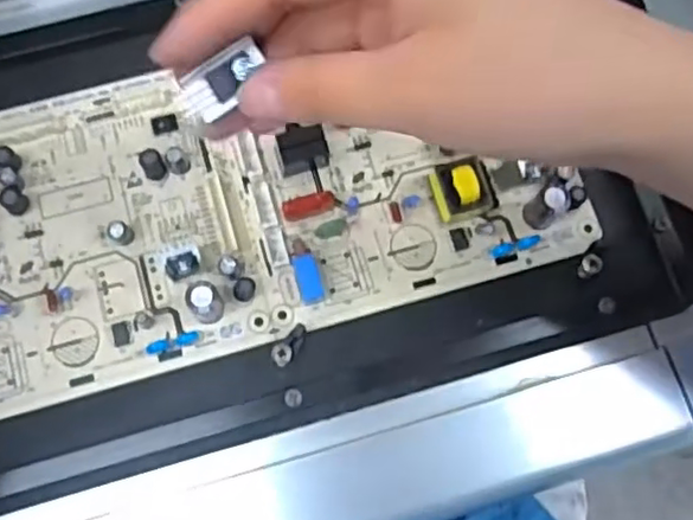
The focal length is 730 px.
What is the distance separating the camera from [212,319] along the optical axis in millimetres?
297

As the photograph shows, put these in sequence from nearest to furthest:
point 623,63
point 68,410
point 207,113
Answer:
point 623,63 → point 207,113 → point 68,410

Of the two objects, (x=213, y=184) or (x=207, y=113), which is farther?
(x=213, y=184)

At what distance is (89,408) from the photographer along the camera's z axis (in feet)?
0.944

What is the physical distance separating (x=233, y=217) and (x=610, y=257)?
15.8 cm

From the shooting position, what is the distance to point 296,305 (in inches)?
11.87

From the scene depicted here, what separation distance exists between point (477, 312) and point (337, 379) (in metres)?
0.064

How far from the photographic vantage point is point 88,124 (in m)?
0.312

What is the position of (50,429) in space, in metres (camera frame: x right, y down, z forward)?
(-0.117, 0.067, 0.284)

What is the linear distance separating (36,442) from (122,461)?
0.035 meters

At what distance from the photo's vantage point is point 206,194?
30.8 centimetres

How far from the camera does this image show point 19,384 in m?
0.285

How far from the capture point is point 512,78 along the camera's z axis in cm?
18.1

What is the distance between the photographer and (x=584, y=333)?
29.8cm

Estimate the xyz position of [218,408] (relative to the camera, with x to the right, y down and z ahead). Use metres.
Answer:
(-0.052, 0.060, 0.295)

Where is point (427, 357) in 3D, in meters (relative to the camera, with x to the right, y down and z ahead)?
(0.033, 0.040, 0.302)

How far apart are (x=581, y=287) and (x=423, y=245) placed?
0.066 m

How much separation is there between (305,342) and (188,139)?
0.336 ft

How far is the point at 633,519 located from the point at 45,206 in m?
0.962

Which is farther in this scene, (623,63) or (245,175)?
(245,175)

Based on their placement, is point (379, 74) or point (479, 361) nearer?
point (379, 74)

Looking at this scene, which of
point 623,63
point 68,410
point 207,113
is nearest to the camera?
point 623,63

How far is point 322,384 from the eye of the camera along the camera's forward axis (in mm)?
301
